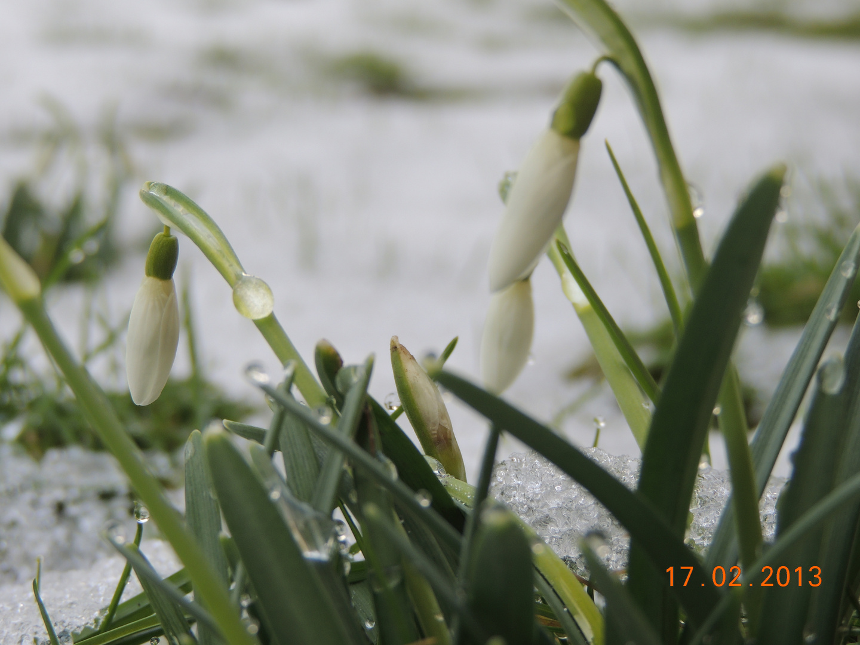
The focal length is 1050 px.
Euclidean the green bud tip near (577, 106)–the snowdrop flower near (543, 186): 1.0 cm.
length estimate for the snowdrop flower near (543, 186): 2.8 cm.
